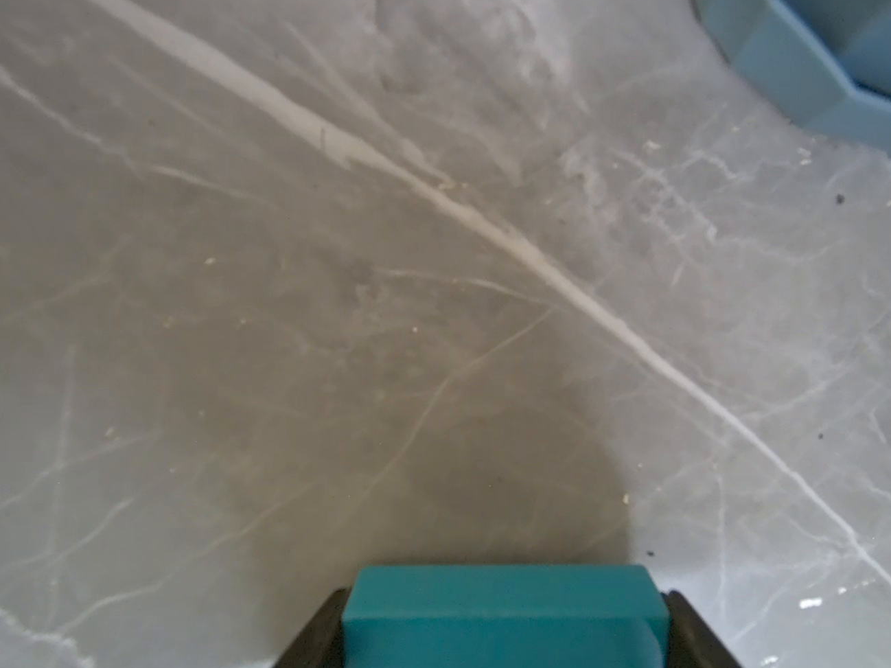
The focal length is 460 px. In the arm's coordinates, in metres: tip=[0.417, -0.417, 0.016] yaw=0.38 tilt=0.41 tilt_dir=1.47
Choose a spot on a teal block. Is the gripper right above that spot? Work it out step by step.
Teal block: pixel (500, 662)
Spot straight below the gripper: (497, 615)
Gap right in the picture ≈ -0.002 m
Gap up in the picture ≈ 0.001 m
Picture right, in the arm's axes = (cos(yaw), sin(yaw)) = (cos(0.38), sin(0.38)) = (0.929, 0.371)
Picture up, in the arm's axes = (-sin(yaw), cos(yaw)) = (-0.371, 0.929)
Move = gap right × picture right + gap up × picture up = -0.002 × (0.929, 0.371) + 0.001 × (-0.371, 0.929) = (-0.002, 0.000) m
Target = tip + move = (0.417, -0.417) + (-0.002, 0.000) = (0.415, -0.417) m
Distance to move = √((-0.002)² + 0.000²) = 0.002 m
Lined up (within 0.02 m)? 0.002 < 0.02, so yes
